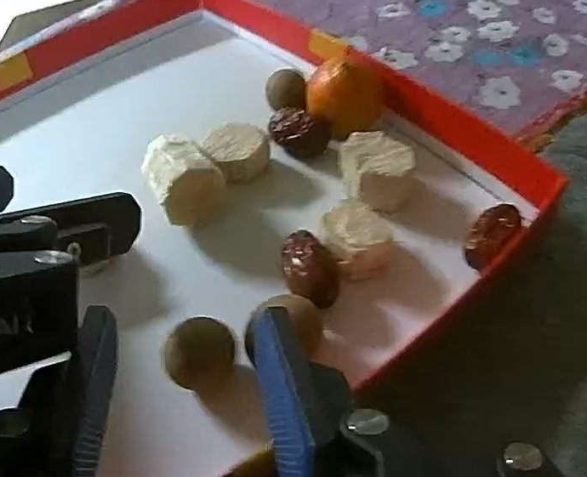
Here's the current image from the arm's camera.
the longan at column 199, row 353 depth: 5.7 in.
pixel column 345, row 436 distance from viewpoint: 3.1 in.
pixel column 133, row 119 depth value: 9.7 in.
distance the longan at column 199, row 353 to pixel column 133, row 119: 5.7 in.
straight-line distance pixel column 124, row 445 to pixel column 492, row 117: 8.3 in.
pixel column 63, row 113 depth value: 9.9 in.
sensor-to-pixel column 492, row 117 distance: 9.4 in.
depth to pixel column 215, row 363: 5.8 in.
